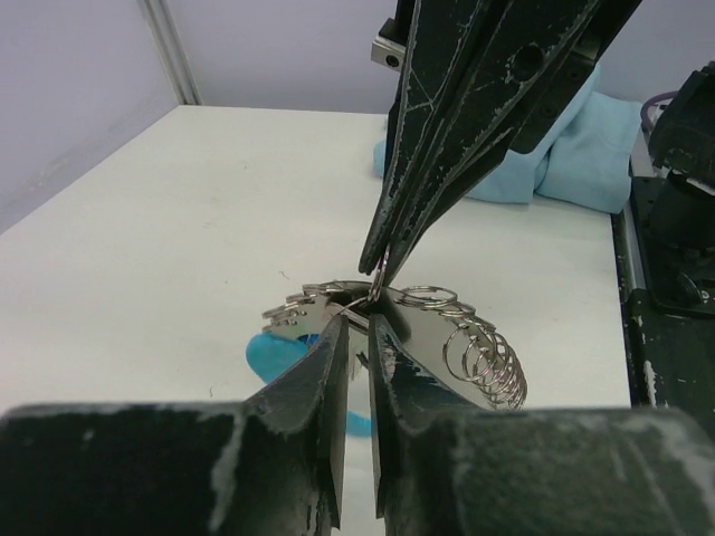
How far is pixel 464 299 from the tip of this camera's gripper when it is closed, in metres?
0.261

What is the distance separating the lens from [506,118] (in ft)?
0.504

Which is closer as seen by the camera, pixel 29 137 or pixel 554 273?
pixel 554 273

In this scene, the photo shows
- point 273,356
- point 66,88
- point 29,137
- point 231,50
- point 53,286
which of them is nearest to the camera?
point 273,356

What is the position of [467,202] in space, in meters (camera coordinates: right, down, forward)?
(0.119, -0.074, 0.501)

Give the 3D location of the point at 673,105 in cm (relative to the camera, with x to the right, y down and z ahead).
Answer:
(24.3, -12.7, 33.9)

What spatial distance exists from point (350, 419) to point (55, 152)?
0.595 meters

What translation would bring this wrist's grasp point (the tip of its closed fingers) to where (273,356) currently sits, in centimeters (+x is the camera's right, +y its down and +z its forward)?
(-3.6, 1.8, 3.2)

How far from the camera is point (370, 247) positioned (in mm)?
145

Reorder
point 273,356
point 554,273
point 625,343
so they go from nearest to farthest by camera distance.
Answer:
1. point 273,356
2. point 625,343
3. point 554,273

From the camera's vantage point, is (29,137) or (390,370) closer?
(390,370)

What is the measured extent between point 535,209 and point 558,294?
128 mm

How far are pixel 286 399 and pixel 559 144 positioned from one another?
0.485 m

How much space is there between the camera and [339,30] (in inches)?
26.66

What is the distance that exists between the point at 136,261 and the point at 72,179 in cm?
26.5

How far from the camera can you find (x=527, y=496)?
0.029m

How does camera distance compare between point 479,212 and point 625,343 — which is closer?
point 625,343

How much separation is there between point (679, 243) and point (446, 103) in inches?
14.67

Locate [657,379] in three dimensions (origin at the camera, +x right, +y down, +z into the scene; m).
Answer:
(0.215, 0.082, 0.317)

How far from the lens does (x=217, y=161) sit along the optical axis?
2.053 feet

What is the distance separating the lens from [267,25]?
0.707 metres

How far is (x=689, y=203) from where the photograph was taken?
36.5 cm

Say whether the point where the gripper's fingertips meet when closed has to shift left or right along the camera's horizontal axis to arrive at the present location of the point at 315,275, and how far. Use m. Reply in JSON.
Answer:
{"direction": "left", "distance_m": 0.046}

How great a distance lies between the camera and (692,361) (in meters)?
0.324

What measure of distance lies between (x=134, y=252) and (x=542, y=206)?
458mm

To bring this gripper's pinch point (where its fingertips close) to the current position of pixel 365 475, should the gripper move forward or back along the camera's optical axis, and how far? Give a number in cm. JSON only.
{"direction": "forward", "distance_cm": 13.9}

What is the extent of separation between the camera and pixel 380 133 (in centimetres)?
64.2
